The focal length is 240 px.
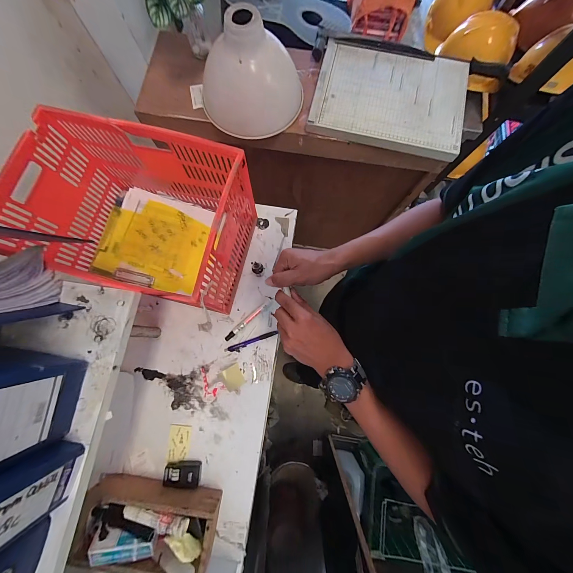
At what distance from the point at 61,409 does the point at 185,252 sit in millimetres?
382

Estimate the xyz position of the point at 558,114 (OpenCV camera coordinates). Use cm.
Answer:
(21.4, -13.5, 19.0)

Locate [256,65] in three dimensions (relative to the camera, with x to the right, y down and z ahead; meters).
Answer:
(-0.072, -0.532, 0.582)

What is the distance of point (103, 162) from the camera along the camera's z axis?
21.84 inches

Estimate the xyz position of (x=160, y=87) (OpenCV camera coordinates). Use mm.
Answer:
(-363, -573, 694)

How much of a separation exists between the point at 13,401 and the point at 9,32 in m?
1.029

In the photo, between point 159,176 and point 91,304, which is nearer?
point 91,304

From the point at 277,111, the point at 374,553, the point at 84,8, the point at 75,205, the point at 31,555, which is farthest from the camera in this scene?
the point at 374,553

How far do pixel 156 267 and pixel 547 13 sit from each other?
56.25 inches

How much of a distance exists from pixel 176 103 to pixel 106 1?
0.544 meters

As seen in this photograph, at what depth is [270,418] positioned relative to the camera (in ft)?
3.792

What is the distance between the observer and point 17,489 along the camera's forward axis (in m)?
0.251

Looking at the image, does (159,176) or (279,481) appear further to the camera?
(279,481)

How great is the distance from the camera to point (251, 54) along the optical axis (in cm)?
55.0

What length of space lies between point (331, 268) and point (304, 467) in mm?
1173

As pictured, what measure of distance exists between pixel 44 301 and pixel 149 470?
0.422 meters

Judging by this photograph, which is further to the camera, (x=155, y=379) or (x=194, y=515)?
(x=155, y=379)

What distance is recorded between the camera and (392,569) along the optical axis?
0.582 meters

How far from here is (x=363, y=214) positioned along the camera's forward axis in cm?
101.6

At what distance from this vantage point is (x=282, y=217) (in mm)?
660

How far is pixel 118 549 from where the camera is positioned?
0.428 m

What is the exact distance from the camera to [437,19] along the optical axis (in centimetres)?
85.2

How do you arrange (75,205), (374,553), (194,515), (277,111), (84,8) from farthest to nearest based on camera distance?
(374,553) → (84,8) → (277,111) → (75,205) → (194,515)
